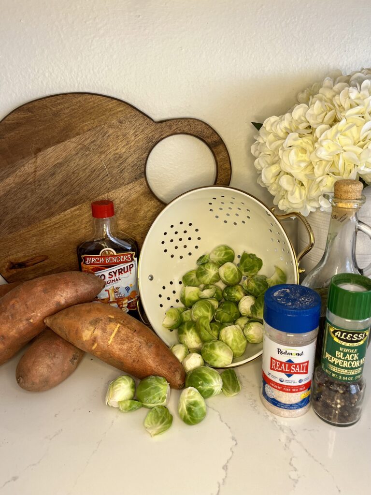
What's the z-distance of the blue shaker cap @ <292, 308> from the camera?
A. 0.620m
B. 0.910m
A. 0.620m
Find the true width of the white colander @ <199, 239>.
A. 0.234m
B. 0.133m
A. 0.234m
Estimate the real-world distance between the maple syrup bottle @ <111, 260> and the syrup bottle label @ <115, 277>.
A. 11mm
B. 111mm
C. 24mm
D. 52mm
C. 24mm
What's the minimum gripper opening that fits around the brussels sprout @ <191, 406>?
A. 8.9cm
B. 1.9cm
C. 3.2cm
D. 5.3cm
C. 3.2cm
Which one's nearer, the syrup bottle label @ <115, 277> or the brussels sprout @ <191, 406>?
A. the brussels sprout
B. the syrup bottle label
A. the brussels sprout
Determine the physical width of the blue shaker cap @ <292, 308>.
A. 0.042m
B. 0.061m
B. 0.061m
